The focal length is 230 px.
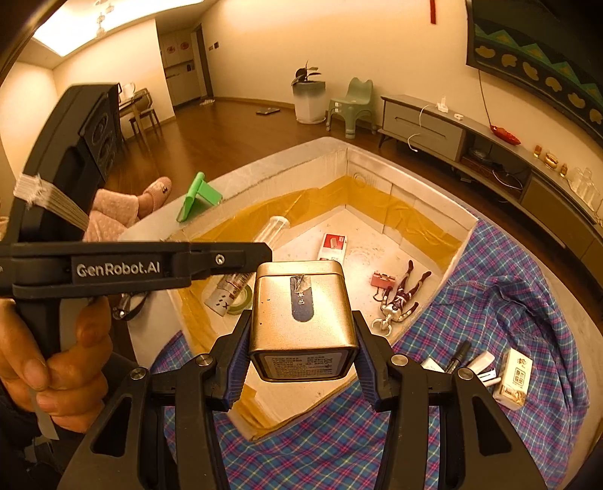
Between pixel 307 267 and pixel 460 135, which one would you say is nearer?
pixel 307 267

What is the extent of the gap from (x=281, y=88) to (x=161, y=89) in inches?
93.10

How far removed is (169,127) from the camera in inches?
116.04

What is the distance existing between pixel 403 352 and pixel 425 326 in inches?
1.92

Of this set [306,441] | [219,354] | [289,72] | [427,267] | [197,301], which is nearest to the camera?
[219,354]

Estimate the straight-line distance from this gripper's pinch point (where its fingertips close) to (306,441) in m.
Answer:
0.16

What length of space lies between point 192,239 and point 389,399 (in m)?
0.26

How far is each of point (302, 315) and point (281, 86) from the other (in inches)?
126.97

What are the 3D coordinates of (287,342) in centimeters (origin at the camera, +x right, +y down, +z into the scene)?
(-0.5, 3.5, 8.8)

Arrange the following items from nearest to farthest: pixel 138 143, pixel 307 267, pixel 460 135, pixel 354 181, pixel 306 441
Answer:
pixel 307 267
pixel 306 441
pixel 354 181
pixel 460 135
pixel 138 143

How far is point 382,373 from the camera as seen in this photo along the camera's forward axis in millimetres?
71

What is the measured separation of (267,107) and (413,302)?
3.33 metres

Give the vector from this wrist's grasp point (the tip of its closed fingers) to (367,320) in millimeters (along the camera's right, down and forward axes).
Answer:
(81, 44, 144)

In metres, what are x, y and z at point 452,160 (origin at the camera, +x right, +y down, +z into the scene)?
(0.964, -0.609, 1.163)

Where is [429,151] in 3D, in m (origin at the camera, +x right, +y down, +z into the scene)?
(0.855, -0.696, 1.265)

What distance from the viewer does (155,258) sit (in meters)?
0.07

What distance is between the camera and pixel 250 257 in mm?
135

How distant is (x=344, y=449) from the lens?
0.18 m

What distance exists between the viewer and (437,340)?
243mm

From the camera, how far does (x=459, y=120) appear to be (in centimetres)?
99.2

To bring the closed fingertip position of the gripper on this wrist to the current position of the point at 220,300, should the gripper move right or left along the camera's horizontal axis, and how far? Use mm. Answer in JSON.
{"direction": "left", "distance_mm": 51}

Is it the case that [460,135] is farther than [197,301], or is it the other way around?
[460,135]

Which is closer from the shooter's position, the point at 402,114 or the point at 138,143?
the point at 402,114

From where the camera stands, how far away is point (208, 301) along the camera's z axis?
13.4cm

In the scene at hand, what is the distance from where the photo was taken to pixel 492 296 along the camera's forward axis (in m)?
0.26

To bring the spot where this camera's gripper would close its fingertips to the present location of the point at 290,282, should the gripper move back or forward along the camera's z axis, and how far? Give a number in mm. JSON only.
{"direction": "back", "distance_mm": 19}

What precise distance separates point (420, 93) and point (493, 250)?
168.6cm
